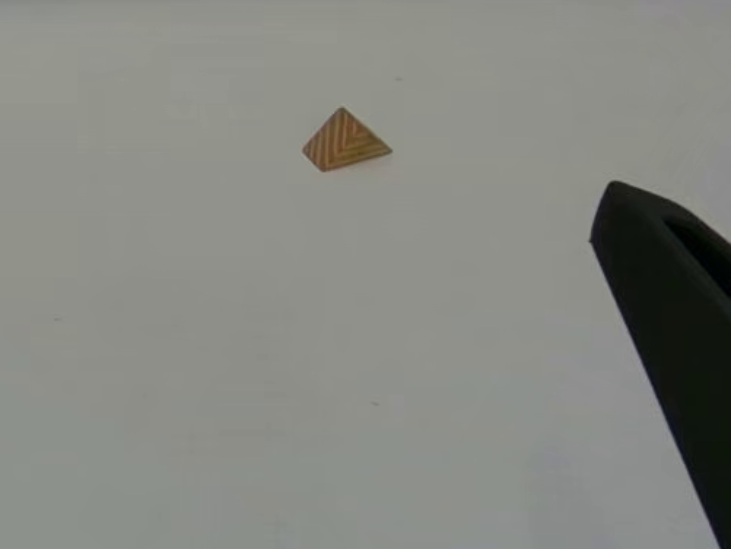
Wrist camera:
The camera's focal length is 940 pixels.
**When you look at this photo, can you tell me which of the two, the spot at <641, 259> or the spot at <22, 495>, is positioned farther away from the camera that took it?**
the spot at <22, 495>

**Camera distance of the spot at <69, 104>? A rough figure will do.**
574 mm

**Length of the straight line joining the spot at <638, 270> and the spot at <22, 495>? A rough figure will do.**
306 mm

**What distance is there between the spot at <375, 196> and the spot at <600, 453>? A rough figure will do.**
189 mm

